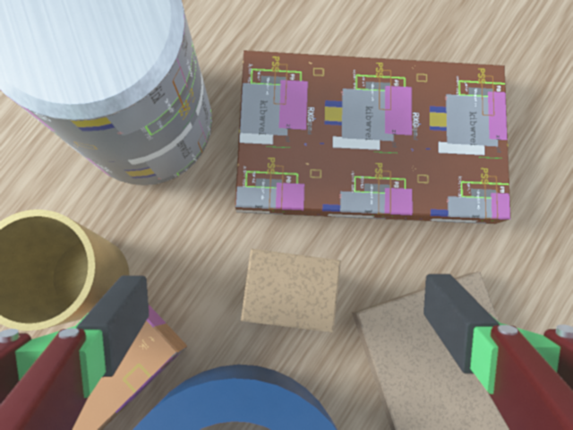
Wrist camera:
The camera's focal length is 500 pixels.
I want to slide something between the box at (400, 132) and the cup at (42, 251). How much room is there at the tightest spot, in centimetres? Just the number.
6.4
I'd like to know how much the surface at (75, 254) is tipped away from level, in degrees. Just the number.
0
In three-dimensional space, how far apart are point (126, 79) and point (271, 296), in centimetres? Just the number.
9.9
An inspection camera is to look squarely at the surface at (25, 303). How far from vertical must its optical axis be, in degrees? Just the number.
87
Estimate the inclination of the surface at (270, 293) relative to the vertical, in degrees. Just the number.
90
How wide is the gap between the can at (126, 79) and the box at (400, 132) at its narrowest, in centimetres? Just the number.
1.6
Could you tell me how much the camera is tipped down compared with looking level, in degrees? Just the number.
80
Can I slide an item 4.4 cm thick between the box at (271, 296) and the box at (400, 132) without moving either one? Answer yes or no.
No.
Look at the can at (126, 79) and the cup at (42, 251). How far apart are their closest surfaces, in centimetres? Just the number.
2.9
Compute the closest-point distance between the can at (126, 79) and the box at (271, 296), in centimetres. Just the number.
6.2
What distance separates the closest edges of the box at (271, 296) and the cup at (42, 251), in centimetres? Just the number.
6.2
